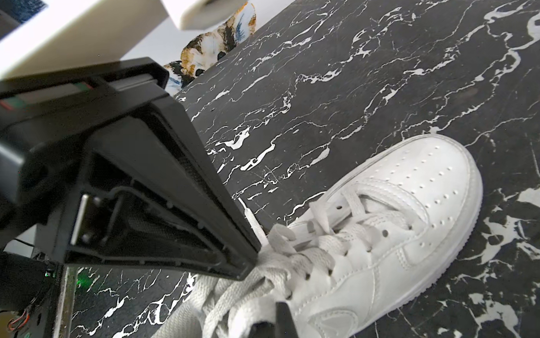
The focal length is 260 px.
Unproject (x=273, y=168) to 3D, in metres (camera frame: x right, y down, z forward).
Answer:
(0.004, 0.000, 0.315)

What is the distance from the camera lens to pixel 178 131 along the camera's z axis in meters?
0.119

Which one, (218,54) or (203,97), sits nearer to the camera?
(203,97)

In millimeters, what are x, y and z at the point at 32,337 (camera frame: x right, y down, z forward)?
(-300, 198, 338)

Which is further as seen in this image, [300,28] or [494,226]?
[300,28]

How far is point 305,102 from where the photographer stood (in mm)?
350

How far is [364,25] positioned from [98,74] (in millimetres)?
380

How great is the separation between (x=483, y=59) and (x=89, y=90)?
1.113 feet

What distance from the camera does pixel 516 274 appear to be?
171 mm

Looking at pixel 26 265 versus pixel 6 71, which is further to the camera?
pixel 26 265

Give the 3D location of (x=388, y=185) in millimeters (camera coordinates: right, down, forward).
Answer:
(78, 10, 173)

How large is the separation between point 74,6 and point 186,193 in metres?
0.067

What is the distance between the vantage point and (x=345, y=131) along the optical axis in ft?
0.969

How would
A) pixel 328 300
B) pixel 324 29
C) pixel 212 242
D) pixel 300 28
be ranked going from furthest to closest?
1. pixel 300 28
2. pixel 324 29
3. pixel 328 300
4. pixel 212 242

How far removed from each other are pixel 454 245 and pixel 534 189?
0.084m

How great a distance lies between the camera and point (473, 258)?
185 mm

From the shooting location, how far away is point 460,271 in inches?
7.27

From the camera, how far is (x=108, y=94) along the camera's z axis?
0.104m

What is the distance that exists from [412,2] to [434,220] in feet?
1.095

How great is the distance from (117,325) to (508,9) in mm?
544

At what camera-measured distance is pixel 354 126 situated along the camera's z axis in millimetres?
293

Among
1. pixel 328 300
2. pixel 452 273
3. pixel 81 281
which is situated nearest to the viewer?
pixel 328 300

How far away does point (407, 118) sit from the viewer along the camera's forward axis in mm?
268
